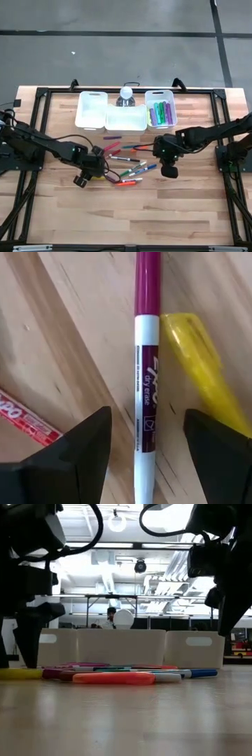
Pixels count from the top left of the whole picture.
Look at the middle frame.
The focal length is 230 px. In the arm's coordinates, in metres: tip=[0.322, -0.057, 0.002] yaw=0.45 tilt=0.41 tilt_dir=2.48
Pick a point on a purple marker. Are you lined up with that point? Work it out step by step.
Purple marker: at (144, 370)
Going straight down, the gripper lands at: (154, 419)
Gap right in the image ≈ -0.003 m
Gap up in the image ≈ 0.024 m
Image right, in the arm's axes = (cos(yaw), sin(yaw)) = (cos(0.45), sin(0.45)) = (0.900, 0.435)
Image up, in the arm's axes = (-sin(yaw), cos(yaw)) = (-0.435, 0.900)
Move = gap right * image right + gap up * image up = -0.003 * (0.900, 0.435) + 0.024 * (-0.435, 0.900) = (-0.013, 0.020) m
New position = tip + move = (0.322, -0.057) + (-0.013, 0.020) = (0.309, -0.037) m
Distance to move = sqrt((-0.013)^2 + 0.020^2) = 0.024 m
Lined up (within 0.02 m)? 0.024 >= 0.02, so no
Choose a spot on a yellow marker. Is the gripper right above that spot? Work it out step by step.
Yellow marker: at (201, 370)
Going straight down, the gripper lands at: (154, 419)
Gap right in the image ≈ 0.022 m
Gap up in the image ≈ 0.023 m
Image right, in the arm's axes = (cos(yaw), sin(yaw)) = (cos(0.45), sin(0.45)) = (0.900, 0.435)
Image up, in the arm's axes = (-sin(yaw), cos(yaw)) = (-0.435, 0.900)
Move = gap right * image right + gap up * image up = 0.022 * (0.900, 0.435) + 0.023 * (-0.435, 0.900) = (0.010, 0.030) m
New position = tip + move = (0.322, -0.057) + (0.010, 0.030) = (0.332, -0.027) m
Distance to move = sqrt(0.010^2 + 0.030^2) = 0.032 m
Lined up (within 0.02 m)? 0.032 >= 0.02, so no
